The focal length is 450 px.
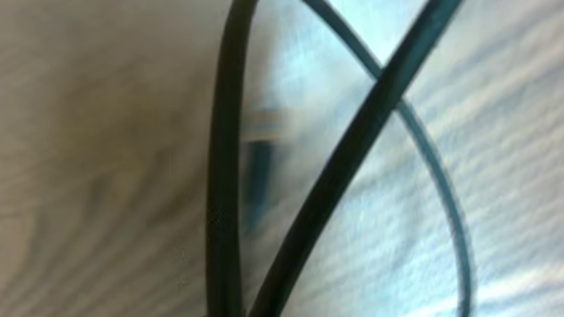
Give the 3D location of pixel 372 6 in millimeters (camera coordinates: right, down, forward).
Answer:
(34, -59, 181)

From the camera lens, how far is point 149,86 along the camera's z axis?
0.184 metres

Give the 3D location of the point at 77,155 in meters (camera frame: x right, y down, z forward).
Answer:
(-0.090, -0.002, 0.190)

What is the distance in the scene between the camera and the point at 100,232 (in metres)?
0.199

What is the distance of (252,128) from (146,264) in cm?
8.1

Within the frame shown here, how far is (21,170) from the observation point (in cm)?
19.0

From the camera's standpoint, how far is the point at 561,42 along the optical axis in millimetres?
188

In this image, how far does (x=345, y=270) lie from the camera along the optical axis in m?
0.209

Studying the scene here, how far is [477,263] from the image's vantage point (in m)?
0.211

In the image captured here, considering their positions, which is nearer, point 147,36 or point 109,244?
point 147,36

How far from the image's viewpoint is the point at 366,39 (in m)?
0.184

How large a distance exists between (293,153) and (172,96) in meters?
0.056

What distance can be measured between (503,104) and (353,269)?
0.305 feet

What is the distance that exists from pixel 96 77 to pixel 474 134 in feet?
0.520

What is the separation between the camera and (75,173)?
0.629 feet

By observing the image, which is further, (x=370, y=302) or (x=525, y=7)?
(x=370, y=302)

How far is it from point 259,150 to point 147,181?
0.051 metres

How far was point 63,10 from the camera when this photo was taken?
175 mm

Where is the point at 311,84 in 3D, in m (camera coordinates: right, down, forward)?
(0.012, -0.030, 0.188)

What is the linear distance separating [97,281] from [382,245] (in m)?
0.134
